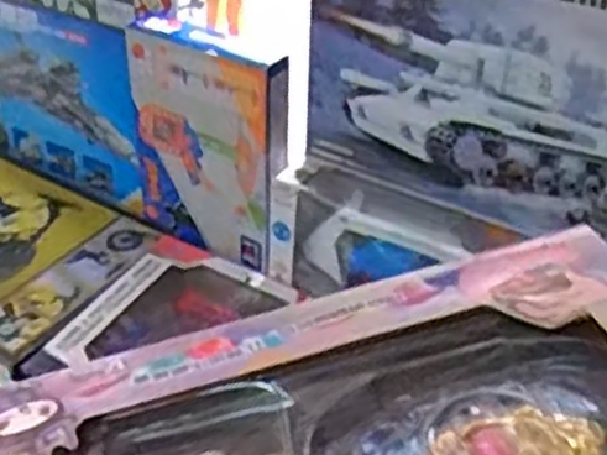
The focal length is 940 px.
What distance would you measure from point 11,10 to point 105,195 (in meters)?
0.33

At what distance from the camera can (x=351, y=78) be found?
117.2cm

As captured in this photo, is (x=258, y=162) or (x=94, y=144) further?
(x=94, y=144)

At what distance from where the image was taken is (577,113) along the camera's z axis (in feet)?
3.41

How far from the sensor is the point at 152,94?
4.137ft

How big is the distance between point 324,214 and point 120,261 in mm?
305

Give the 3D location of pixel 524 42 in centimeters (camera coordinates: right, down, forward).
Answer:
(23.3, -19.7, 102.7)

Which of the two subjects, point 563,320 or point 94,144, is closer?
point 563,320

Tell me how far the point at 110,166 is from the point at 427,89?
1.886ft

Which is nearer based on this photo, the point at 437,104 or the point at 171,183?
the point at 437,104

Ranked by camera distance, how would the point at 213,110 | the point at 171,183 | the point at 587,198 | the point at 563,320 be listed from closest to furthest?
the point at 563,320, the point at 587,198, the point at 213,110, the point at 171,183

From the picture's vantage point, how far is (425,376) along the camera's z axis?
42.0cm

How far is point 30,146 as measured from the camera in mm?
1550

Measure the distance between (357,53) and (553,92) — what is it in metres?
0.24

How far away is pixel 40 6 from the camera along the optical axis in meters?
1.38

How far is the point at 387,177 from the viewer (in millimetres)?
1242

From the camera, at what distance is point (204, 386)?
43.2 centimetres

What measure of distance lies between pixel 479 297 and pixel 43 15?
1.10 meters

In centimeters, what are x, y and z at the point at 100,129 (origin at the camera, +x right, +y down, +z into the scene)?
(-31.6, -15.3, 144.8)

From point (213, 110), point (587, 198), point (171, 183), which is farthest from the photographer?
point (171, 183)

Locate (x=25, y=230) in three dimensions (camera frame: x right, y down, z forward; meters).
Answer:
(-0.417, 0.005, 1.384)

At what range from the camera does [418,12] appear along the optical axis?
3.543 ft

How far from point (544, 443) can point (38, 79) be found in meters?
1.26
